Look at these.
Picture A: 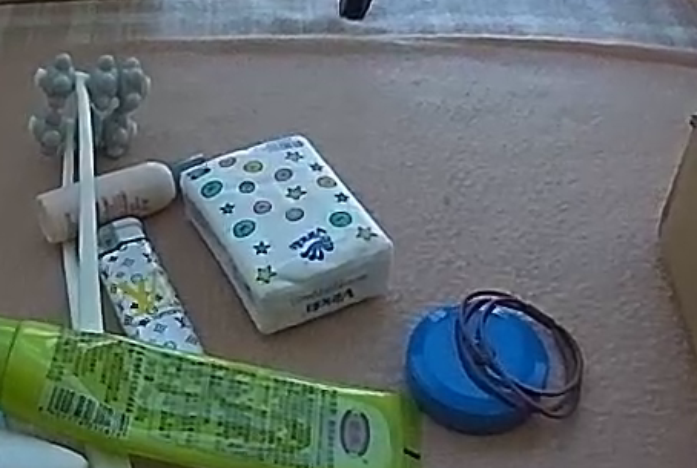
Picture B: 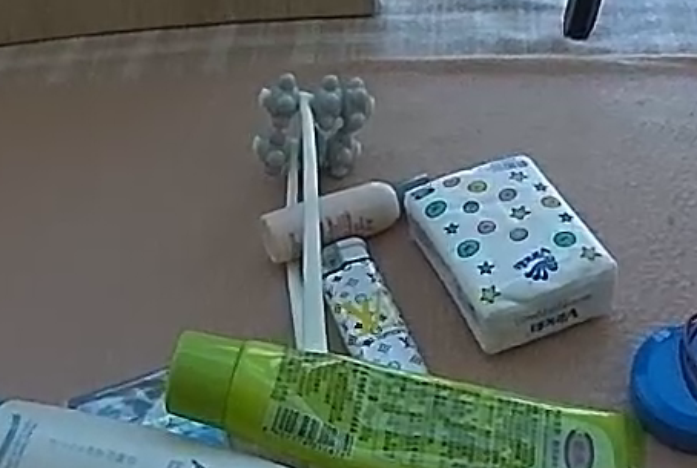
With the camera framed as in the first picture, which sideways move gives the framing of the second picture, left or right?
Left.

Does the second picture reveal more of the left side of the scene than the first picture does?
Yes.

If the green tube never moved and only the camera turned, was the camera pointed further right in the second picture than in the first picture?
No.

